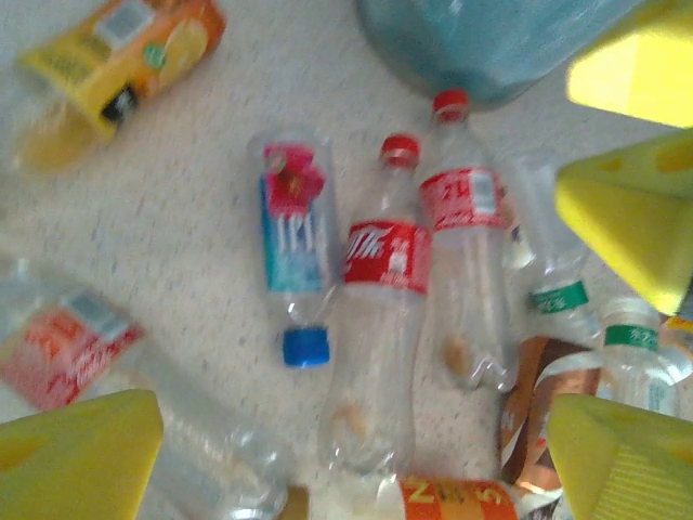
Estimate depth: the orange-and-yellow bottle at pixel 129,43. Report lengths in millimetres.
Its depth is about 257 millimetres.

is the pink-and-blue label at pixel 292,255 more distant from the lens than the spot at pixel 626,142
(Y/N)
N

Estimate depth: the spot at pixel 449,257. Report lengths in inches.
Approximately 12.4 inches.

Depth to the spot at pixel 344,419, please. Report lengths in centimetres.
27.3 centimetres or so.

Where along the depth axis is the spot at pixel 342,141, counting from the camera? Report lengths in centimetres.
I'd estimate 35.9 centimetres.

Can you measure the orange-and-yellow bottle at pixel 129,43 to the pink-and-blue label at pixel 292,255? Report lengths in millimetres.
That's roughly 165 millimetres.

